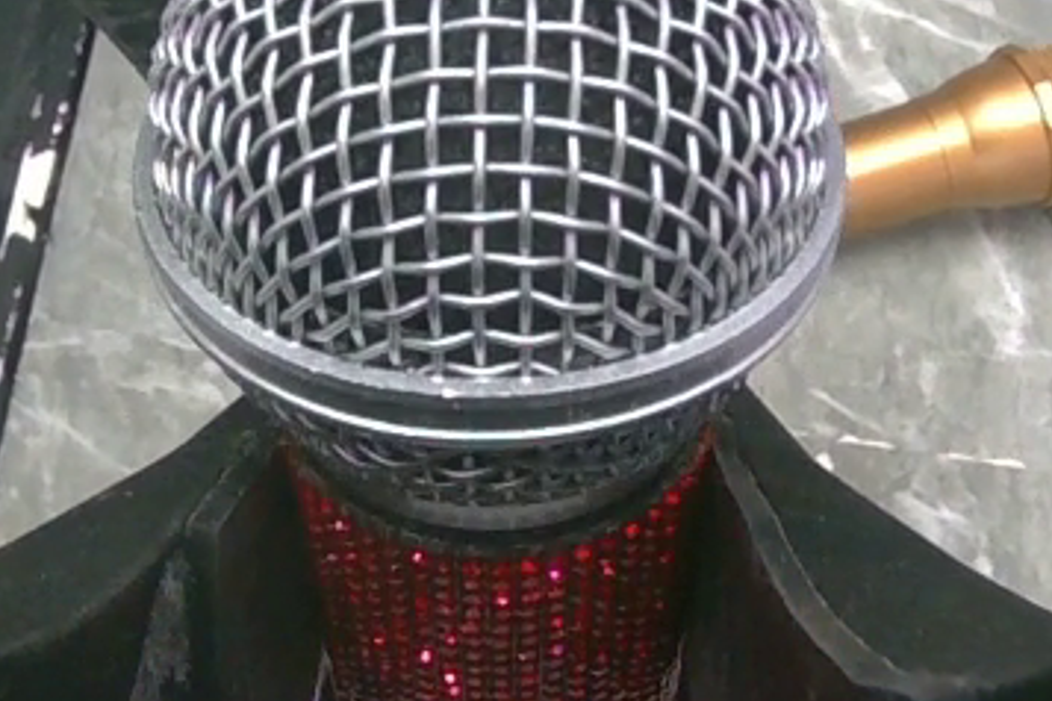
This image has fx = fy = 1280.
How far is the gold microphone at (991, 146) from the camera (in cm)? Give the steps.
Actual span ≈ 4.4 cm
Opposite edges: (978, 62), (1002, 207)
Span in the image = √((1002 - 978)² + (207 - 62)²) = 147 px
Distance from the camera = focal length · actual span / span in the image = 1280 · 4.4 / 147 = 38.3 cm
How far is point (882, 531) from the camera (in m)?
0.092
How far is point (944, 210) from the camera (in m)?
0.387
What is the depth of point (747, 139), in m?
0.077
